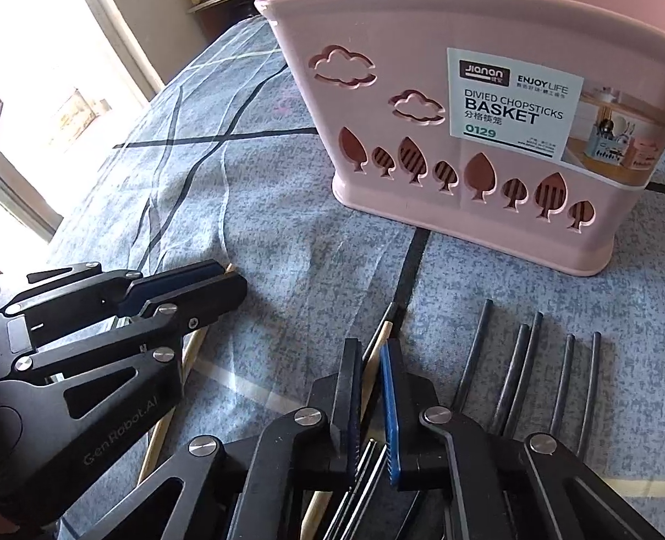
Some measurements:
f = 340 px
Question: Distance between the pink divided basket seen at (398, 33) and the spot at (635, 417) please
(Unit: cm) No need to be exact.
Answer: 15 centimeters

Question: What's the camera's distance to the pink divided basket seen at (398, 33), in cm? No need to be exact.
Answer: 7 centimeters

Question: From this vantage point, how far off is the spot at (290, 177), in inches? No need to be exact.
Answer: 7 inches

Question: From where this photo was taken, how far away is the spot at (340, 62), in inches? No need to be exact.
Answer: 4 inches

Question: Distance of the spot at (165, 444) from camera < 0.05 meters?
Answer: nope

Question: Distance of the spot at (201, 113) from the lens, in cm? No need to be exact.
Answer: 26 centimeters

